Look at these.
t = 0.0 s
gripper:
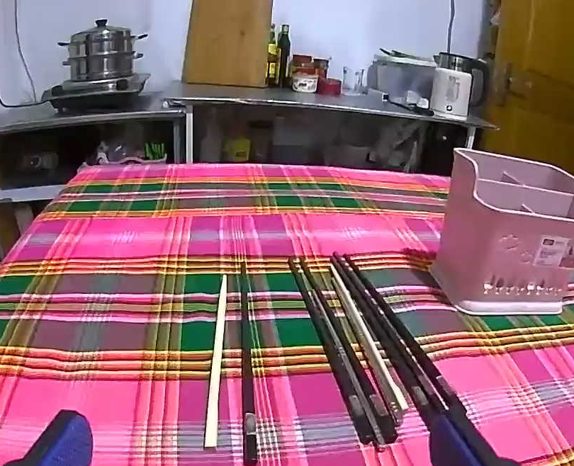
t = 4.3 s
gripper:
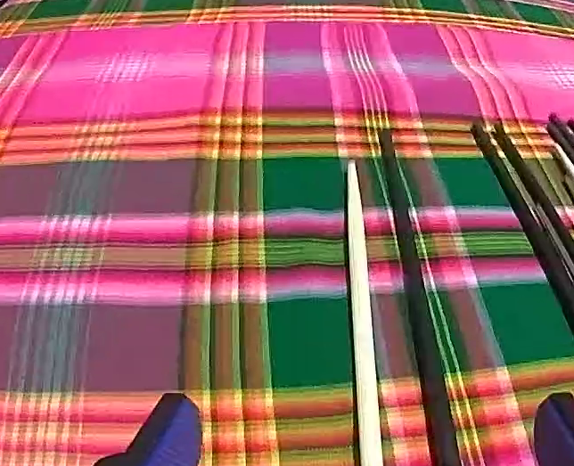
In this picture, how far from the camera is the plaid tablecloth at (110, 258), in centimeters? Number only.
20.0
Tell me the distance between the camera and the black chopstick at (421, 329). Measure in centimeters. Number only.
18.1
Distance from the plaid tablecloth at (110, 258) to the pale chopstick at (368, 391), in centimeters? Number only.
10.7
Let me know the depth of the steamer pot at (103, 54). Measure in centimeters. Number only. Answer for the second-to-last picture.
130.4
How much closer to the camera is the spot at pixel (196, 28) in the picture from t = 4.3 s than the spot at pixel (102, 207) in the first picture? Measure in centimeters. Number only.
22.4
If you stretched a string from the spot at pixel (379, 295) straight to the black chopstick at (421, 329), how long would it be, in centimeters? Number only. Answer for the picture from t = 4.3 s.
2.1
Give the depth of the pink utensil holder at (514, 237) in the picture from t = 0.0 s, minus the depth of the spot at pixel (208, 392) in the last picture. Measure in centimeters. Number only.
20.2
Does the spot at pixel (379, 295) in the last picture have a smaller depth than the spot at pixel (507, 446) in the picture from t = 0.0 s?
yes
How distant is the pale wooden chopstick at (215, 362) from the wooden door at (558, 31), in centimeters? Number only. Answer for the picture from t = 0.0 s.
191.9
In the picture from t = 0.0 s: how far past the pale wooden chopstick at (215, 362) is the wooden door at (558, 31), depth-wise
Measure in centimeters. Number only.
113.0
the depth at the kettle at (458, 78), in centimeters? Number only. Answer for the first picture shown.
139.1
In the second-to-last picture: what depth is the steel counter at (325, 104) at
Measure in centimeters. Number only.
139.6
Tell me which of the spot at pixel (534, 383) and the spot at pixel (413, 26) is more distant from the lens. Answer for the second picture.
spot at pixel (413, 26)
